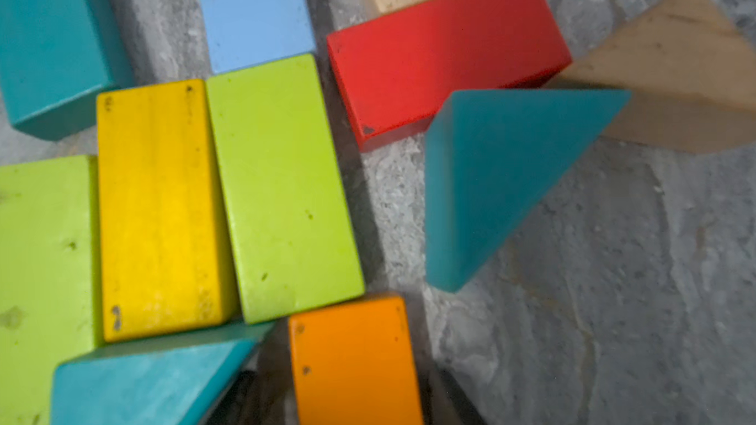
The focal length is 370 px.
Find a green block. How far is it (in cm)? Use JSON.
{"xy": [284, 197], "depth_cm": 8.6}
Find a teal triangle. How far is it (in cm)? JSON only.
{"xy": [505, 139], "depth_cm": 7.6}
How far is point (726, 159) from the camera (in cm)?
10.2
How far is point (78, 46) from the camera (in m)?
0.091
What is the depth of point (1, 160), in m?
0.099
